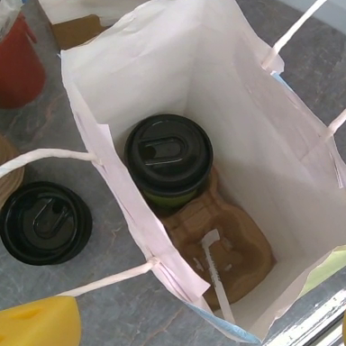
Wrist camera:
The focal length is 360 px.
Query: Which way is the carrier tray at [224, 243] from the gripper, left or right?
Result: Going by the photo, right.
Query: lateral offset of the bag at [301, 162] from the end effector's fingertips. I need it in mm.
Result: 68 mm to the right.
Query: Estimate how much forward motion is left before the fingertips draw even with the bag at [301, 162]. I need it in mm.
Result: Close to 179 mm.
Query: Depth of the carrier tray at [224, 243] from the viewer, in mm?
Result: I'd estimate 441 mm.
